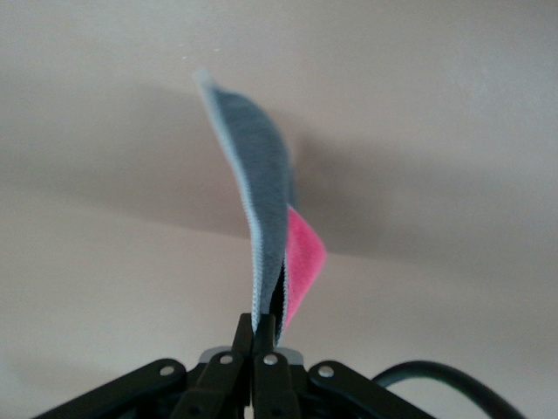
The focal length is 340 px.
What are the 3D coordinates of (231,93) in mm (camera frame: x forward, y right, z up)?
(393, -58, 137)

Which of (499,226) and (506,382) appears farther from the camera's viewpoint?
(506,382)

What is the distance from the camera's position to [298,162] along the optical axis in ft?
1.400

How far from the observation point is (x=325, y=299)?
1.627 ft

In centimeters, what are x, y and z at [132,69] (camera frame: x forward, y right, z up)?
(38.9, -17.2, 16.4)

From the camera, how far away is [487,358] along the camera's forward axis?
20.80 inches

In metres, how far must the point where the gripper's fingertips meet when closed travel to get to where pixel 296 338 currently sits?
0.385

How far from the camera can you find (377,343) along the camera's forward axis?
523mm

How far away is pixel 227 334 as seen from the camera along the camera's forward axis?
0.524 meters

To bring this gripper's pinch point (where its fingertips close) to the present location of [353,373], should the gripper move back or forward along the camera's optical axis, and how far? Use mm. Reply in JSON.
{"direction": "back", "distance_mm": 57}

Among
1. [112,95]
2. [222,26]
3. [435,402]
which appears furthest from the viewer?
[435,402]

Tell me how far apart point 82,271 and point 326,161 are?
1.245ft

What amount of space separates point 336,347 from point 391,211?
0.236m

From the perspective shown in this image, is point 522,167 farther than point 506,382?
No

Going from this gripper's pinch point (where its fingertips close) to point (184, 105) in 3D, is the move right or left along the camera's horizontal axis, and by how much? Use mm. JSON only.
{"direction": "left", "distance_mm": 105}

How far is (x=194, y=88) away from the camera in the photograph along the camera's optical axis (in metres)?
0.397

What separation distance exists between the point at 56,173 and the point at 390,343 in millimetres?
534

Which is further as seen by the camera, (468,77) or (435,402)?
(435,402)

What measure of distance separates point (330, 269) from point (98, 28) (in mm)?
410

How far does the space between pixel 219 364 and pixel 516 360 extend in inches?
23.66

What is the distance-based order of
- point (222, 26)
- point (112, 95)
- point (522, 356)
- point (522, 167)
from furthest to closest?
point (522, 356) → point (522, 167) → point (112, 95) → point (222, 26)

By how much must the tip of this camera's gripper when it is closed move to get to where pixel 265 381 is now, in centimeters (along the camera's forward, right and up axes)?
(-5.8, 0.6, 0.6)

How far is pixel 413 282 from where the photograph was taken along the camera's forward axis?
48.3 cm

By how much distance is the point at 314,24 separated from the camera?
372 mm

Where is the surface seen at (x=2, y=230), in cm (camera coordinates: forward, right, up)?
(46.1, -38.5, -2.6)

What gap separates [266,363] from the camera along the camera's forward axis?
115 mm

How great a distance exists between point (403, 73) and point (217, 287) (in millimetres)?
373
